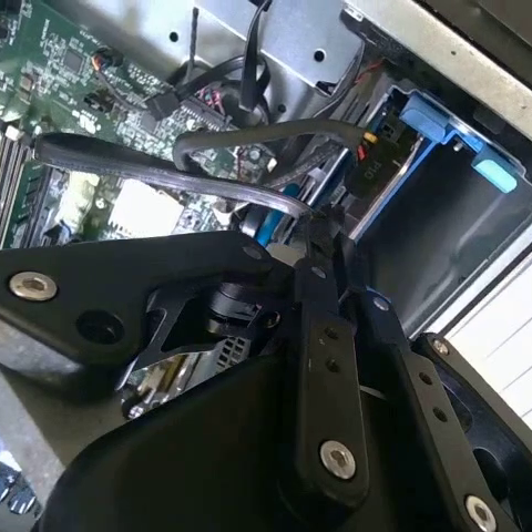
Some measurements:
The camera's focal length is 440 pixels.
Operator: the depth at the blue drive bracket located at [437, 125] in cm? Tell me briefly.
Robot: Close to 14.7 centimeters.
